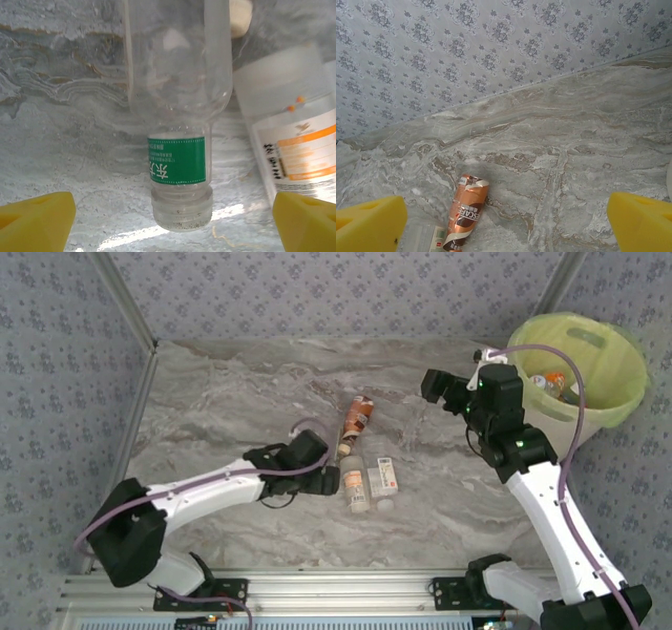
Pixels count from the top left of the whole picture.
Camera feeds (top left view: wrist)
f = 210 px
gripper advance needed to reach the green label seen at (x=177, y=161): 3 cm
